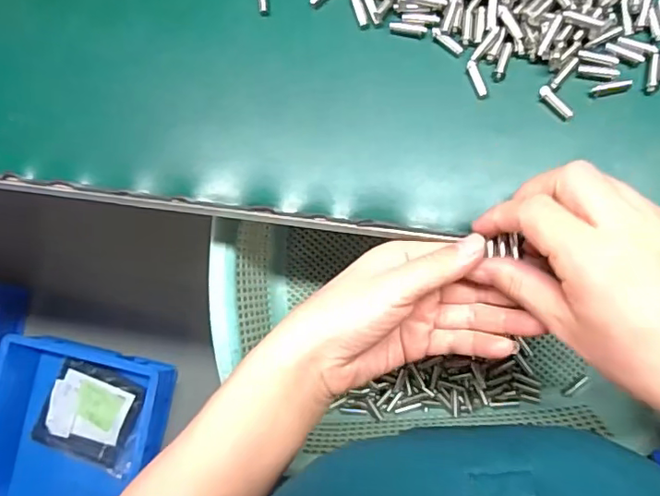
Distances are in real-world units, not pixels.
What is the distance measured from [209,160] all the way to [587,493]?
0.254m

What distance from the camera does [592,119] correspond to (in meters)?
0.310

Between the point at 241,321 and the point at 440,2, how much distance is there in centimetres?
24.4

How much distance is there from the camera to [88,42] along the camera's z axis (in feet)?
1.178

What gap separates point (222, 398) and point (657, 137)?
0.280m

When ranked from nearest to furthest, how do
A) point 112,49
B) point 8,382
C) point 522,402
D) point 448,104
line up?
point 448,104, point 112,49, point 522,402, point 8,382

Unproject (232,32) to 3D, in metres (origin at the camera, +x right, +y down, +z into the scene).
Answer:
(-0.060, -0.131, 0.344)

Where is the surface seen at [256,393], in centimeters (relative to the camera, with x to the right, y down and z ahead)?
(-4.0, 8.0, 29.9)

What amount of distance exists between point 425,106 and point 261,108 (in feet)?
0.313

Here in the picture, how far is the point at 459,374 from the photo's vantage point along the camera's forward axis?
428mm

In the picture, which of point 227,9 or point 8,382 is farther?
point 8,382

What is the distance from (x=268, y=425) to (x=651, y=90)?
27.7 centimetres

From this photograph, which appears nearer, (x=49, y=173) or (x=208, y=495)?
(x=208, y=495)

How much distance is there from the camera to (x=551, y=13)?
308mm

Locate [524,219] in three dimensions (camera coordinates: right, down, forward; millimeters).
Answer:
(91, -13, 260)

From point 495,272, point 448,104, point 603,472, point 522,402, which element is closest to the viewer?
point 603,472

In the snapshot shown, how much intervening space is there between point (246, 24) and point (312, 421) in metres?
0.241

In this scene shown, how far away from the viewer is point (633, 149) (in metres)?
0.308

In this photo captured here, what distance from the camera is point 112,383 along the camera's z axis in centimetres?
104.8

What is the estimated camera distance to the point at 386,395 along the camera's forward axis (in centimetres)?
42.9

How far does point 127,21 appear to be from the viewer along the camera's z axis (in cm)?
35.8

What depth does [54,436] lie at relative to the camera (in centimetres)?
103.7
